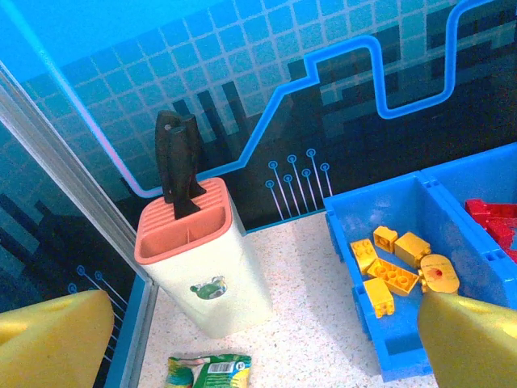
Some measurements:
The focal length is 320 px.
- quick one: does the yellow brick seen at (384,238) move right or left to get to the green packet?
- left
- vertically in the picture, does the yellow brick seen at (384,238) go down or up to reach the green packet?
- down
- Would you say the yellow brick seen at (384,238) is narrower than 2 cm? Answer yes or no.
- no
